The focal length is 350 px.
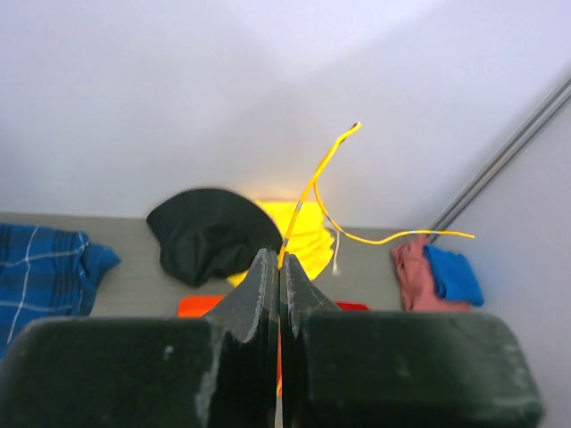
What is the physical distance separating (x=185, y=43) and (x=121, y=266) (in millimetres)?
450

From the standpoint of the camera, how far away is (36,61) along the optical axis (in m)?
0.515

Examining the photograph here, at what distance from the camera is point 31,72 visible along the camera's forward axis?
0.524m

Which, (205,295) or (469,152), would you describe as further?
(469,152)

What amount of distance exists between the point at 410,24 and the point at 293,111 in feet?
0.786

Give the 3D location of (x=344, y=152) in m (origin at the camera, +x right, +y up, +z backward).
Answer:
(0.127, 0.136, -0.761)

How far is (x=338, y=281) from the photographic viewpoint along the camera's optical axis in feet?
2.765

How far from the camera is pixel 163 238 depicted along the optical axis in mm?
750

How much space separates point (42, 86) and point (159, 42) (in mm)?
201

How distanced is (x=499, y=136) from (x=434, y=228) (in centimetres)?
32.4

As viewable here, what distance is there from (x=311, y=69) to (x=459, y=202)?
0.589m

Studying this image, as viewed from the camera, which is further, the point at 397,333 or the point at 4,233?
the point at 4,233

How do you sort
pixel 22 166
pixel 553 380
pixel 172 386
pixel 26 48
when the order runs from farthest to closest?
pixel 553 380
pixel 22 166
pixel 26 48
pixel 172 386

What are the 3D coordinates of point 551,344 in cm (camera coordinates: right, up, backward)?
(54.5, -26.5, -71.2)

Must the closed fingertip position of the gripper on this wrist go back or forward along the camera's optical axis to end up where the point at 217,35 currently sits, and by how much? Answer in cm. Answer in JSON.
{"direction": "forward", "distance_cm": 38.1}

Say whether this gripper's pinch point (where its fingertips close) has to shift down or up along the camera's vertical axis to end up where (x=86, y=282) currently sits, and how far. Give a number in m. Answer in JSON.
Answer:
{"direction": "down", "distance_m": 0.101}

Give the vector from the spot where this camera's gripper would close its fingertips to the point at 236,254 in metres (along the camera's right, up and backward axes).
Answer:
(-0.097, -0.061, -0.566)

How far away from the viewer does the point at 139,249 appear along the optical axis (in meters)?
0.752

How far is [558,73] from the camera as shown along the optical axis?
2.264 ft

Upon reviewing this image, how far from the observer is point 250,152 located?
0.717 metres

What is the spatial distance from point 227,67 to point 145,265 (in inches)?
16.94

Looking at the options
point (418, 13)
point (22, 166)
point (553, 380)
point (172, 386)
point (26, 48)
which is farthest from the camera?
point (553, 380)

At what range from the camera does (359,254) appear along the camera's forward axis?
918 millimetres

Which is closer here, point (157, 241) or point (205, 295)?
point (205, 295)

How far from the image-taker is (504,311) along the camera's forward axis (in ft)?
2.674

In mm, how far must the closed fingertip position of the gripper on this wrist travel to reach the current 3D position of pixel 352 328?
117

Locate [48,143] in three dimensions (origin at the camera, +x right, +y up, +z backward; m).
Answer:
(-0.425, 0.130, -0.619)
